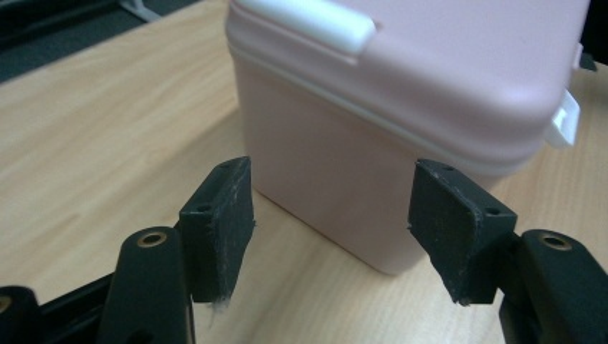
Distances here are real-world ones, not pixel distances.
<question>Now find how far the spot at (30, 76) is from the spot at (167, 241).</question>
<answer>38.7 cm</answer>
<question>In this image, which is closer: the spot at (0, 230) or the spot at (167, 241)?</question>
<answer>The spot at (167, 241)</answer>
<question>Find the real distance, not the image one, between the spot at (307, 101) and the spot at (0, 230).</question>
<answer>24.2 cm</answer>
